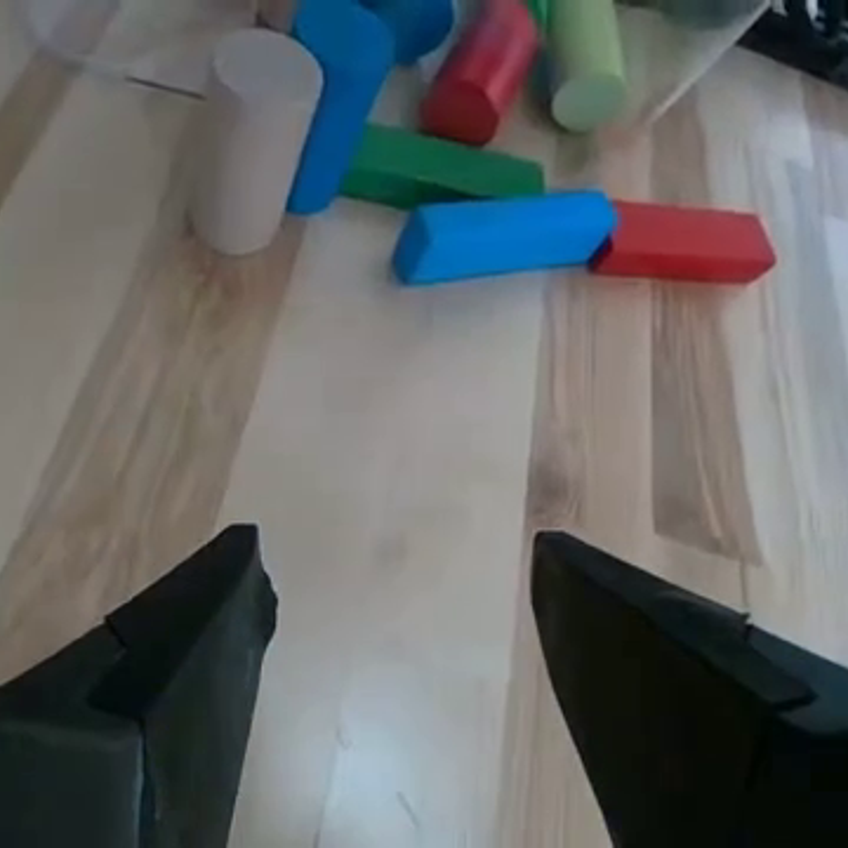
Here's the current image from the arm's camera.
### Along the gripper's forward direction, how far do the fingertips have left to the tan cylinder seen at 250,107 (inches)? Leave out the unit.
4.6

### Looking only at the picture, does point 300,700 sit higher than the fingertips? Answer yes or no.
no

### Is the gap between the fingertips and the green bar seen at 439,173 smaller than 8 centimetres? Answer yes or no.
no

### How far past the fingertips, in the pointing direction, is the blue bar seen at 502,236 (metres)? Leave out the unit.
0.161

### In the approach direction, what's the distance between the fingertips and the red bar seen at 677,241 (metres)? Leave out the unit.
0.191

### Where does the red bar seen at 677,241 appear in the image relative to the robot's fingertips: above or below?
above

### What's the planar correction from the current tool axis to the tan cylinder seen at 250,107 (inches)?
left: 1.2, up: 2.5

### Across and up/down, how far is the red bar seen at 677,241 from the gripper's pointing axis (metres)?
right: 0.116, up: 0.022

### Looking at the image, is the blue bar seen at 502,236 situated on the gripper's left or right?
right

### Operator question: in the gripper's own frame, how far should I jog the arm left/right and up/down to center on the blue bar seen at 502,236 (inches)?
right: 1.8, up: 1.1

